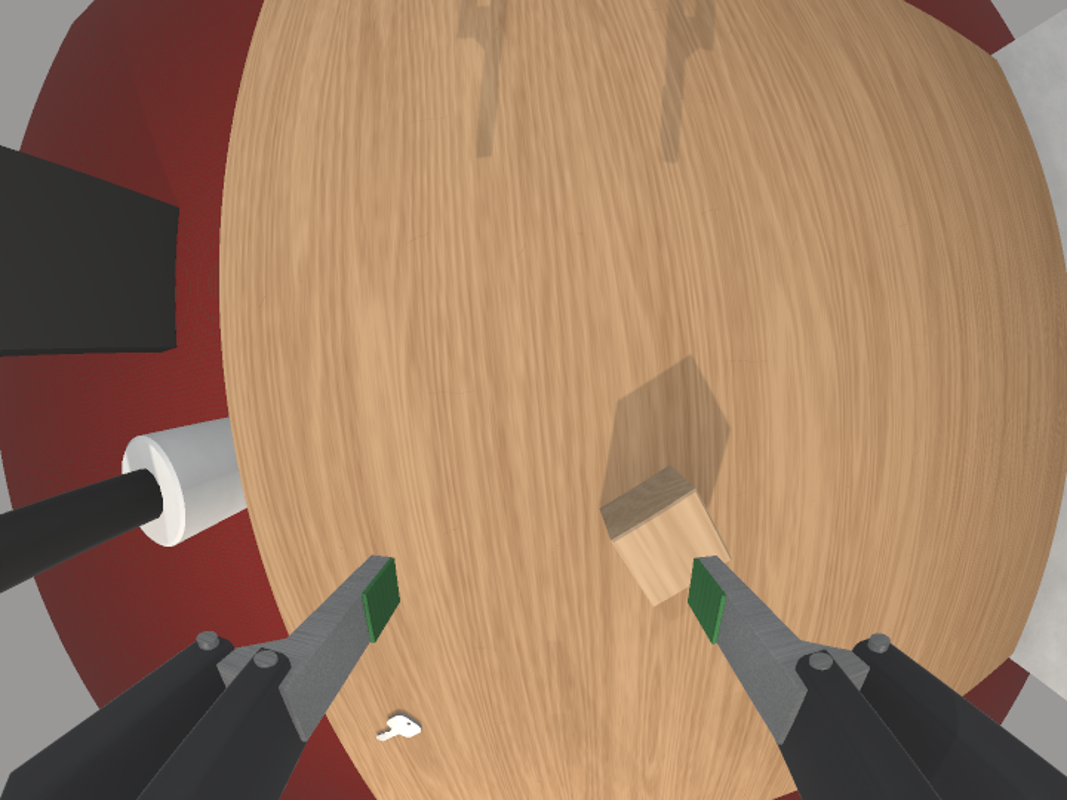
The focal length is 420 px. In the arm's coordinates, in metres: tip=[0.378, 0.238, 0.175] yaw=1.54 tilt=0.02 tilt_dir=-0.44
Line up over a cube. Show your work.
Cube: pixel (663, 534)
Going straight down, the gripper lands at: (545, 472)
Gap right in the image ≈ 0.055 m
Gap up in the image ≈ -0.018 m
Image right, in the arm's axes = (cos(yaw), sin(yaw)) = (cos(1.54), sin(1.54)) = (0.031, 1.000)
Image up, in the arm's axes = (-sin(yaw), cos(yaw)) = (-1.000, 0.031)
Move = gap right × image right + gap up × image up = 0.055 × (0.031, 1.000) + (-0.018) × (-1.000, 0.031) = (0.020, 0.054) m
New position = tip + move = (0.378, 0.238) + (0.020, 0.054) = (0.398, 0.292) m
Length of the move = √(0.020² + 0.054²) = 0.058 m
Lined up before the move (within 0.02 m)? 0.058 ≥ 0.02, so no
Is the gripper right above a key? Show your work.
Key: pixel (400, 726)
Going straight down, the gripper lands at: (545, 472)
Gap right in the image ≈ -0.111 m
Gap up in the image ≈ -0.218 m
Image right, in the arm's axes = (cos(yaw), sin(yaw)) = (cos(1.54), sin(1.54)) = (0.031, 1.000)
Image up, in the arm's axes = (-sin(yaw), cos(yaw)) = (-1.000, 0.031)
Move = gap right × image right + gap up × image up = -0.111 × (0.031, 1.000) + (-0.218) × (-1.000, 0.031) = (0.215, -0.118) m
New position = tip + move = (0.378, 0.238) + (0.215, -0.118) = (0.593, 0.120) m
Length of the move = √(0.215² + (-0.118)²) = 0.245 m
Lined up (within 0.02 m)? 0.245 ≥ 0.02, so no
